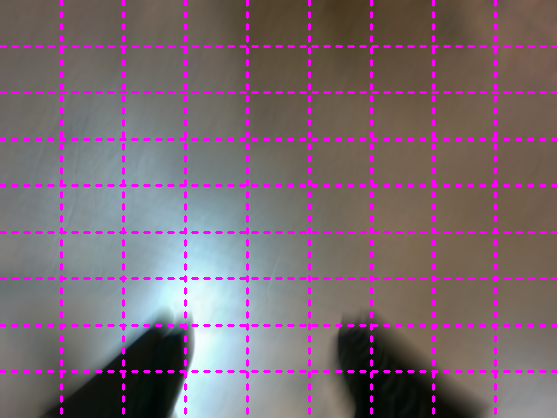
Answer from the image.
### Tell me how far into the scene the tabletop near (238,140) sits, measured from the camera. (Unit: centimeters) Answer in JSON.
{"result_cm": 19.0}

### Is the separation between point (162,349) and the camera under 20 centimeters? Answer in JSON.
{"result": true}

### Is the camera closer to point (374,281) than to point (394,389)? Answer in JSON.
{"result": false}

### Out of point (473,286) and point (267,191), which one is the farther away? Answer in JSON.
{"result": "point (473,286)"}

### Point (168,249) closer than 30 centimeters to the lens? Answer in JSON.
{"result": true}

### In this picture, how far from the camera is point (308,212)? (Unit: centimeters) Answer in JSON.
{"result_cm": 20.9}

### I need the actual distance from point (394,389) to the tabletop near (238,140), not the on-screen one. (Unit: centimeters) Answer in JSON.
{"result_cm": 14.6}

